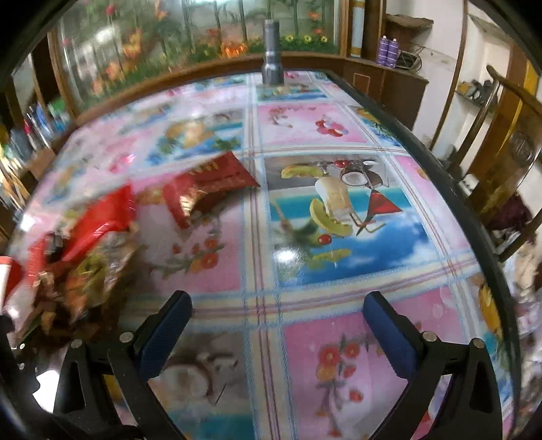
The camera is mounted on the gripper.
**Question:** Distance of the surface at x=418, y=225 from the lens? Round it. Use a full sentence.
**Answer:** The surface at x=418, y=225 has a depth from the camera of 14 cm.

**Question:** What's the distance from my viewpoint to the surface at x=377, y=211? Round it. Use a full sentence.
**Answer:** The distance from the camera to the surface at x=377, y=211 is 15 cm.

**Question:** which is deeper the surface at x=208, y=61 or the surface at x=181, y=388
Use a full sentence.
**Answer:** Of the surface at x=208, y=61 and the surface at x=181, y=388, the more remote from the camera is the surface at x=208, y=61.

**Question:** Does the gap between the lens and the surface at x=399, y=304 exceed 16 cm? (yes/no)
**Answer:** no

